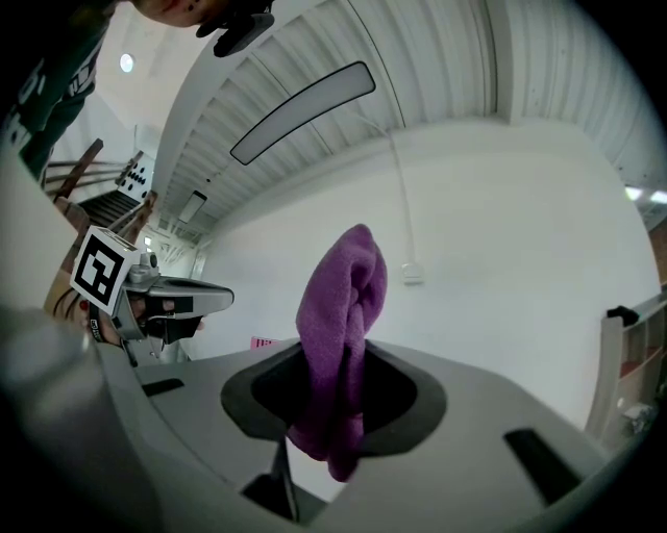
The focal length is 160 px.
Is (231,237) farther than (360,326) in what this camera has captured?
Yes

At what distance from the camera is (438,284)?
1.946ft

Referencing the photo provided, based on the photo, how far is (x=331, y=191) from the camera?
3.722ft

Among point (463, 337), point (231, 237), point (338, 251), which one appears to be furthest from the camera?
point (231, 237)

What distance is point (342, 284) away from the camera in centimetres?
9.0

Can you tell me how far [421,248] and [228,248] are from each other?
83.32 inches

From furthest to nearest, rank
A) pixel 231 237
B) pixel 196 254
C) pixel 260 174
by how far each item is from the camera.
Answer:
pixel 196 254, pixel 231 237, pixel 260 174

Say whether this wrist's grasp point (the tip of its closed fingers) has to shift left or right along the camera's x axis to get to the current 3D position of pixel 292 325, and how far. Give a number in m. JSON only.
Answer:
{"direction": "left", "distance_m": 0.256}

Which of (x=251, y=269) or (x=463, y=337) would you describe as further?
(x=251, y=269)

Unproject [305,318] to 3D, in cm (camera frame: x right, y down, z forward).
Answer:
(-1.7, 3.1, 8.9)

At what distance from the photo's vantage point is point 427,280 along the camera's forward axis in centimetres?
62.2

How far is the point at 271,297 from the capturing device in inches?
42.74

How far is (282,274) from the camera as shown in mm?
1099

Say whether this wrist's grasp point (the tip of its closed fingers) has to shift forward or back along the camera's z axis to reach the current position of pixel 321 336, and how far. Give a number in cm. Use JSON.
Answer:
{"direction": "back", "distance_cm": 2.1}

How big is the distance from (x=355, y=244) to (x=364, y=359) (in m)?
0.074

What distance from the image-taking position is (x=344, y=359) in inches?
3.49

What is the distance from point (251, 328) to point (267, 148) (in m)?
1.386

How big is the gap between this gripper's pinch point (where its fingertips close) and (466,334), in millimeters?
663

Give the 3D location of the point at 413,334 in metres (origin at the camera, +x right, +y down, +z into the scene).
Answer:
(0.317, 0.287, 0.578)

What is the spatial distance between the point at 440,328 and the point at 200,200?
2.657 m

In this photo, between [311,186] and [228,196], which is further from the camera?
[228,196]

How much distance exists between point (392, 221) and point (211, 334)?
6.917 feet

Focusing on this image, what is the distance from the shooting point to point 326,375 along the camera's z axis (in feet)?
0.271

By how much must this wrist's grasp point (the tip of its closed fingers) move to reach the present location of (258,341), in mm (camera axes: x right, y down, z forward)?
(-302, 260, 459)

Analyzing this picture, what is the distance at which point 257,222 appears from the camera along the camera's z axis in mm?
1589

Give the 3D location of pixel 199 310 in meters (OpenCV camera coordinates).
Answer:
(-0.159, 0.054, 0.147)

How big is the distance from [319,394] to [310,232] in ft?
3.515
